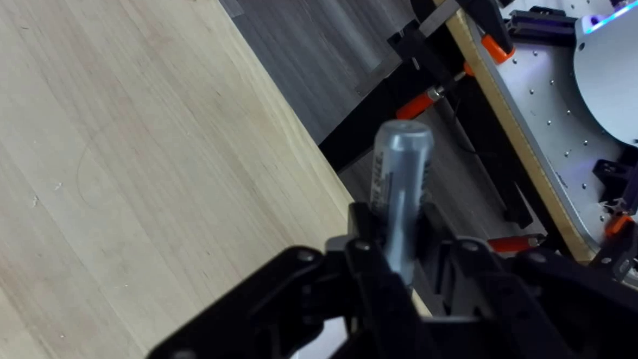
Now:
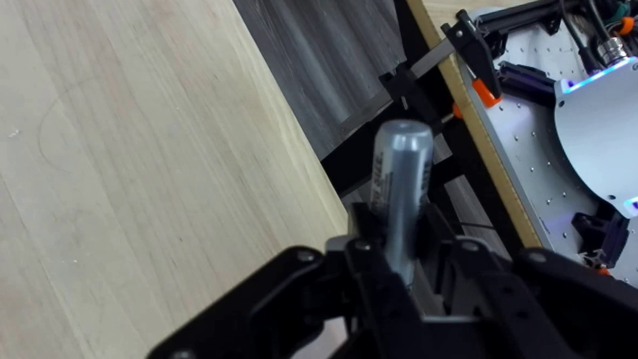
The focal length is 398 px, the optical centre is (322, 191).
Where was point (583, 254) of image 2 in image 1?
[604, 203]
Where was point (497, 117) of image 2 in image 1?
[510, 73]
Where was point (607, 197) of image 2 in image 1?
[632, 141]
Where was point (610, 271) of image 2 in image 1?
[632, 217]
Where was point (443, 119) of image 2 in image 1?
[455, 77]
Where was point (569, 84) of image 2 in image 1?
[593, 21]
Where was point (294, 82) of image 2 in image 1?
[313, 27]
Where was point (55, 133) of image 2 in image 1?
[90, 179]
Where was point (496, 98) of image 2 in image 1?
[507, 53]
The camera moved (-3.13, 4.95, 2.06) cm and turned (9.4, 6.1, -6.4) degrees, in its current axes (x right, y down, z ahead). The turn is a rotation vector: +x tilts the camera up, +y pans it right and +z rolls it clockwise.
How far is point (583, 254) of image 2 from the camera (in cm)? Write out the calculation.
Same point in image 1: (604, 203)
Lens distortion: small
With the camera's turn undone = (604, 203) rotated by (-9.4, -6.1, 6.4) degrees = (544, 294)
Parallax in y = 294 - 254 = 40 px
Pixels from centre = 294 - 191 = 103 px
Depth = (focal length * move down - pixels from centre * move ahead) / parallax = (398 * 4.95 - 103 * 2.06) / 40 = (1970.1 - 212.18) / 40 = 1757.92 / 40 = 43.9 cm
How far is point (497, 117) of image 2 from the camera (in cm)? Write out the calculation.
Same point in image 1: (510, 73)
Lens distortion: small
With the camera's turn undone = (510, 73) rotated by (-9.4, -6.1, 6.4) degrees = (463, 162)
Parallax in y = 162 - 117 = 45 px
Pixels from centre = 162 - 191 = -29 px
Depth = (focal length * move down - pixels from centre * move ahead) / parallax = (398 * 4.95 - (-29) * 2.06) / 45 = (1970.1 - (-59.74)) / 45 = 2029.84 / 45 = 45.1 cm
